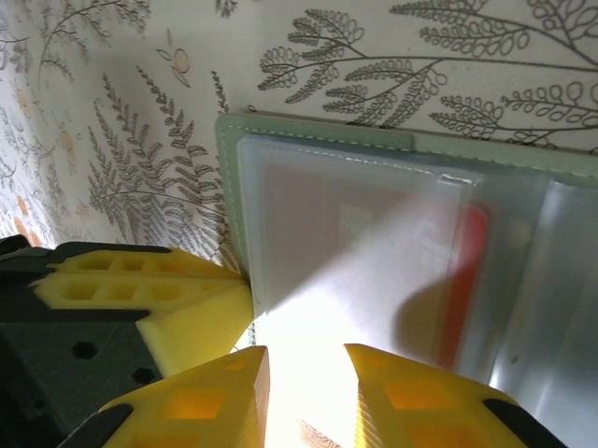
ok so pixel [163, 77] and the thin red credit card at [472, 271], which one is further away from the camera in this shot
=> Pixel [163, 77].
